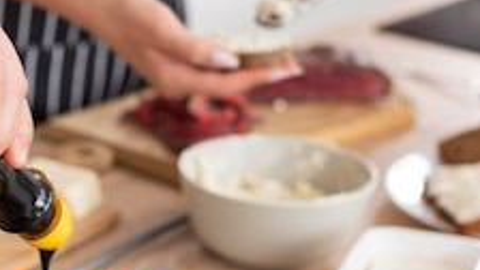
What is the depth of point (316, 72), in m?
2.256
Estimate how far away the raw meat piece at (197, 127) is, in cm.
210.9
